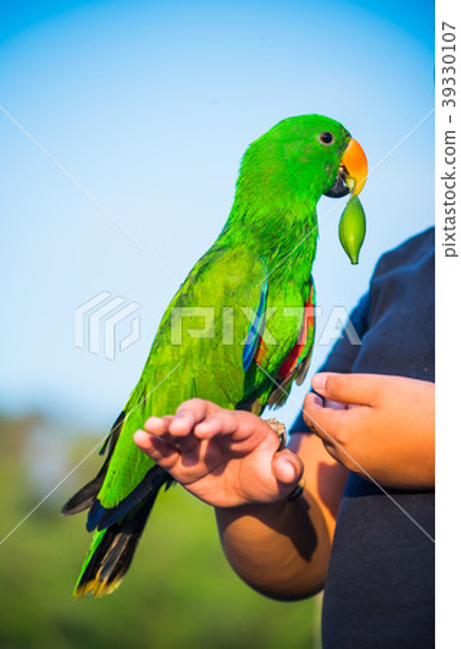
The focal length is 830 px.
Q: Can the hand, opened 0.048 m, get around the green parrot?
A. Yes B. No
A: B
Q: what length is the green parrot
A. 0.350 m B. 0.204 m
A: A
